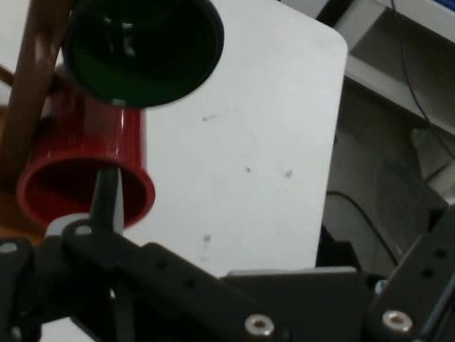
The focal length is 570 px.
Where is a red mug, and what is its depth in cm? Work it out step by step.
Position in the image: (88, 134)
Endpoints: (35, 141), (151, 182)
Apparent span = √((151 - 35)² + (182 - 141)²) = 123 px
Real span ≈ 8.6 cm
Depth = focal length · real span / apparent span = 570 · 8.6 / 123 = 39.9 cm
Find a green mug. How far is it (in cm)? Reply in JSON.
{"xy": [145, 34], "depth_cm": 38.8}
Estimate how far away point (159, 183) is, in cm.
55.1
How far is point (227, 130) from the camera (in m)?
0.618
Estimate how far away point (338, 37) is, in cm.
78.3
